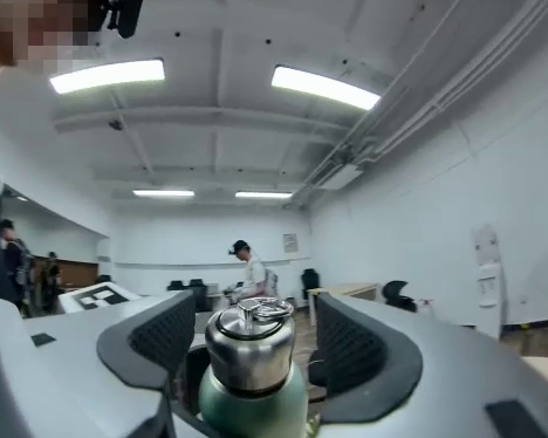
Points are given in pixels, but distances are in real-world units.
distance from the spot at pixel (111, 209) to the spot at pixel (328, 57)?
6000 millimetres

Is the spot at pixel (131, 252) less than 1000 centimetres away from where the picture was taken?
yes

